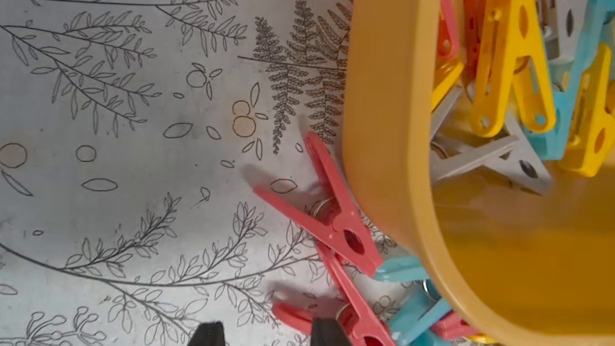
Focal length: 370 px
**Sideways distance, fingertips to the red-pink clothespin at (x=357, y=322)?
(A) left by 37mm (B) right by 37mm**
B

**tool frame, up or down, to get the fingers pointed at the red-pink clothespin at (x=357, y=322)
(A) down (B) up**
A

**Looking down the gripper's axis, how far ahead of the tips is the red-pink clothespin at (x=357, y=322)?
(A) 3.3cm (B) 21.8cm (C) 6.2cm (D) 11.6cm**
A

